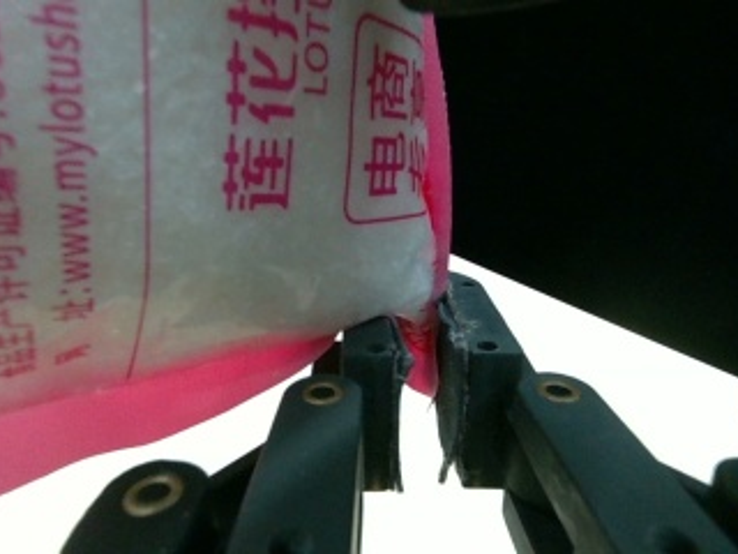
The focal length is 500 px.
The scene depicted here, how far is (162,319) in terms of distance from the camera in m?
0.070

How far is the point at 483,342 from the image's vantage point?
8.0cm

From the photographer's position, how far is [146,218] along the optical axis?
0.062m

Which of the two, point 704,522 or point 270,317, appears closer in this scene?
point 704,522

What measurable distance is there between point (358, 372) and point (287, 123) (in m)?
0.039

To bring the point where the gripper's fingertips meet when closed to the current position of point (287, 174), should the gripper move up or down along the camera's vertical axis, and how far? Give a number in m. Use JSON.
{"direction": "up", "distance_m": 0.022}

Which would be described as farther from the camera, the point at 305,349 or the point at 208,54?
the point at 305,349

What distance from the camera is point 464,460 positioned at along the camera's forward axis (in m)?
0.082

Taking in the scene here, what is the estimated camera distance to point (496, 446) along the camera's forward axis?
81 millimetres

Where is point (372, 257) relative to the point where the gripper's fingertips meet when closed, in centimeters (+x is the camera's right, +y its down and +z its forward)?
(-0.9, -1.1, -3.1)

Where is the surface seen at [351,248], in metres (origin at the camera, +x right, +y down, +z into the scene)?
(-0.003, -0.005, 0.080)

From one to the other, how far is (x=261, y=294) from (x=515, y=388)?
40 mm

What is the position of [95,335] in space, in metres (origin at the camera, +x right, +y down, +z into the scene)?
(-0.037, 0.008, 0.067)

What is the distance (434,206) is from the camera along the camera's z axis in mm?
91

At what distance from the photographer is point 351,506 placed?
0.052 m

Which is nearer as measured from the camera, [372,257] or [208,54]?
[208,54]

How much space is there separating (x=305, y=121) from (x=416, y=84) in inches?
0.75

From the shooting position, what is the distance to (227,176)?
0.065m

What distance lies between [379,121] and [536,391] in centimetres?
4.6

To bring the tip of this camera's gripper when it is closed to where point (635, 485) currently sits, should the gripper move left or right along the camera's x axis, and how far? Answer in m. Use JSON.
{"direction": "right", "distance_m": 0.019}

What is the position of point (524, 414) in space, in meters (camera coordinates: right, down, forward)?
(0.022, 0.019, 0.069)

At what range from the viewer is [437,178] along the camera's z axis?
8.9 centimetres

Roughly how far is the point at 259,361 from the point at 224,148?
38 mm

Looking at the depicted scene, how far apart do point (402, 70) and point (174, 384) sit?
0.198 ft

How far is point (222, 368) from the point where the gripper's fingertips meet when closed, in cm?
4.6
